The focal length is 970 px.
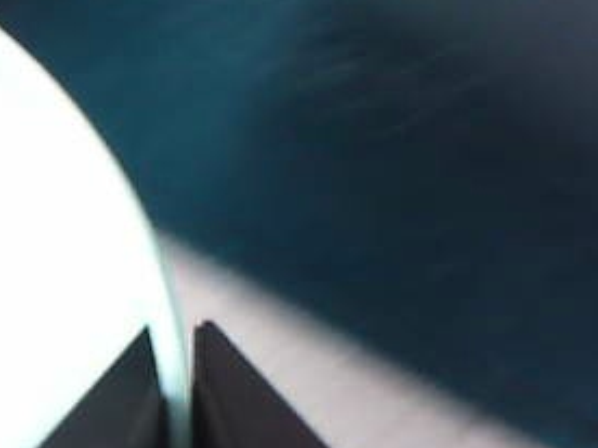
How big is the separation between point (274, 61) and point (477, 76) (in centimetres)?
6.5

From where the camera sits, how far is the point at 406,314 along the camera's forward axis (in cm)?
30.6

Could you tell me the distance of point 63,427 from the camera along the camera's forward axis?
0.310ft

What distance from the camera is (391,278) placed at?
30.9cm

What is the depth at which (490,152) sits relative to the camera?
0.310m

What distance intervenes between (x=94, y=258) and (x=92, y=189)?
0.048 metres

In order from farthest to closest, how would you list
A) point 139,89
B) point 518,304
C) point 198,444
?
point 139,89 → point 518,304 → point 198,444

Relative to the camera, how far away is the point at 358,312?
0.308m

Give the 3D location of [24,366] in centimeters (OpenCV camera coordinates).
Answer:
(-4.5, 2.4, 15.9)

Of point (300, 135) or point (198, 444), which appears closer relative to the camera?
point (198, 444)

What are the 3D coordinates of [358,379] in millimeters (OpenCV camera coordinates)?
(18, 47, 309)

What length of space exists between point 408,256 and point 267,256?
0.043 m

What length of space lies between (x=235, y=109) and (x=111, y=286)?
0.179 m

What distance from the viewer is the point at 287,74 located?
1.053 ft

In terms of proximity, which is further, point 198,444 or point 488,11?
point 488,11

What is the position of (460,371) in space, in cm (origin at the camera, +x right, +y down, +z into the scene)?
(4.7, 4.3, 30.2)

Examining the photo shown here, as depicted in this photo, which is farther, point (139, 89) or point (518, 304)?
point (139, 89)

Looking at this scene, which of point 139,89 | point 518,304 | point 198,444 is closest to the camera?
point 198,444

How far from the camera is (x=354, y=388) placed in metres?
0.309

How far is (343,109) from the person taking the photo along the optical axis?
1.041 feet

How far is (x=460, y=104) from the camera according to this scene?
12.33 inches

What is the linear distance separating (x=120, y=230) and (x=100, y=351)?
51mm
